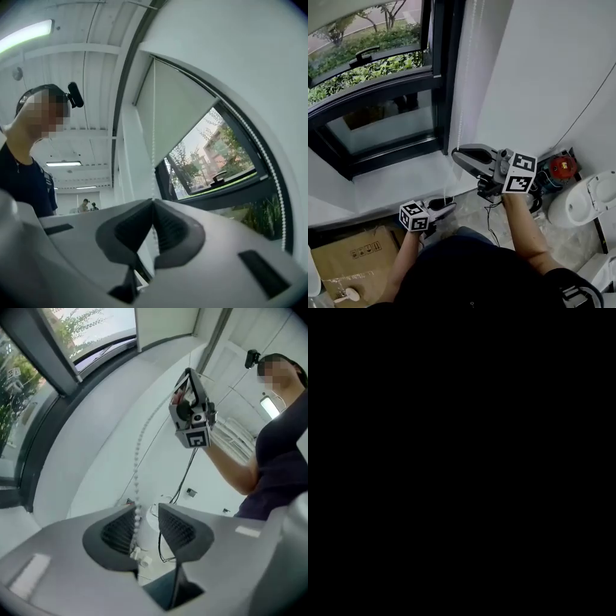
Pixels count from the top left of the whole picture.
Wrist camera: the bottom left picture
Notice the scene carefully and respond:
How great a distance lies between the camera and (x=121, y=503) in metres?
1.315

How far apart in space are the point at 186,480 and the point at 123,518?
1.902m

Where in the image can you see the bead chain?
[136, 476]

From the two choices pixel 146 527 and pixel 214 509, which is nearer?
pixel 146 527

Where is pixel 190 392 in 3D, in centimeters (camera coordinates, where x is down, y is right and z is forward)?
(-142.6, 77.6, 153.1)

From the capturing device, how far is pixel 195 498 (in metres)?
1.789

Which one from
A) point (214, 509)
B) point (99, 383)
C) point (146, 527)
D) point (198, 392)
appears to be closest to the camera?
point (198, 392)

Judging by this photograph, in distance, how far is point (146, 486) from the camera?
170.2 centimetres

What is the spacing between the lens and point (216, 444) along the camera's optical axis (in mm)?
240

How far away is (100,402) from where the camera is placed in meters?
0.273

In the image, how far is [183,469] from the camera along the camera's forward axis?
183.7 centimetres

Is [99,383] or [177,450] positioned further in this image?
[177,450]

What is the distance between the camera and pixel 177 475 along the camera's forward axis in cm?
180.7

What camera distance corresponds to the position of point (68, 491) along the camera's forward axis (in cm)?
24.0

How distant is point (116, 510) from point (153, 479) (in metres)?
1.675

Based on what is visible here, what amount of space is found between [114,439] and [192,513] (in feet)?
1.024

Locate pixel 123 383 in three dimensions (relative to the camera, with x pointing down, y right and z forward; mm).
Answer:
(-320, -120, 288)

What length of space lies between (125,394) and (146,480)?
156.3 cm
